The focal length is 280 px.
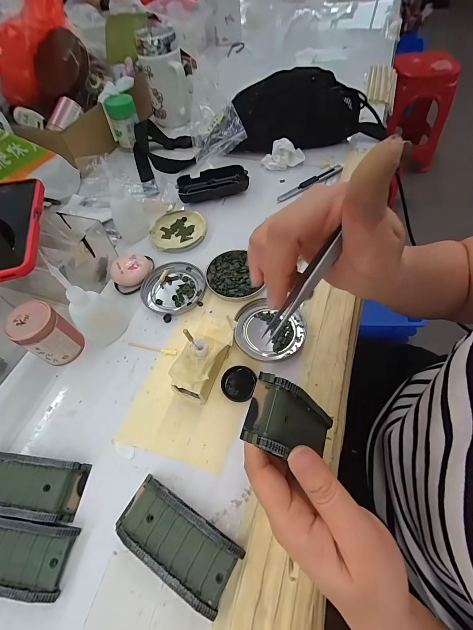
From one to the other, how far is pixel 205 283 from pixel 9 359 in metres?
0.23

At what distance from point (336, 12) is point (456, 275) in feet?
6.95

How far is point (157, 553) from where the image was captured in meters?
0.21

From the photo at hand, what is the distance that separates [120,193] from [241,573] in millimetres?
410

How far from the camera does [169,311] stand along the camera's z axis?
0.34 m

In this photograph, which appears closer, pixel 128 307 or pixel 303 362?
pixel 303 362

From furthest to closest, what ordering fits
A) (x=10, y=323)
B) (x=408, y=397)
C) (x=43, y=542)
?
(x=408, y=397)
(x=10, y=323)
(x=43, y=542)

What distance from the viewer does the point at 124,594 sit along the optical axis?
0.687 ft

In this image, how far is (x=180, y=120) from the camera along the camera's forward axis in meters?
0.57

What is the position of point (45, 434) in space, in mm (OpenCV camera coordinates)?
(-186, 117, 274)

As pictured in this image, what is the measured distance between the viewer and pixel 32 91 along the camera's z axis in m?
0.49

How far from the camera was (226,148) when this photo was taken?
478 millimetres

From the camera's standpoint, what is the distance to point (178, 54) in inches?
19.89

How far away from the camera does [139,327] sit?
33.4cm

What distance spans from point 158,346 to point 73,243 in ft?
0.67

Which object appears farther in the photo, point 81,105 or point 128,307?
point 81,105

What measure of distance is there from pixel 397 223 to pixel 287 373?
178mm

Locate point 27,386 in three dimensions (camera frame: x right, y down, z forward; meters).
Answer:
(-0.234, 0.080, 0.315)

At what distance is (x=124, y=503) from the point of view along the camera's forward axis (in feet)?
0.78

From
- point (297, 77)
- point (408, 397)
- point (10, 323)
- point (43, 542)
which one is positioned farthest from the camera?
point (297, 77)

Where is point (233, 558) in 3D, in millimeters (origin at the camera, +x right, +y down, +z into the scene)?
(-2, 179, 207)

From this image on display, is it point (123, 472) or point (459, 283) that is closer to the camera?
point (123, 472)

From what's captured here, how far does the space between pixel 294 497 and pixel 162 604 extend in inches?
5.46
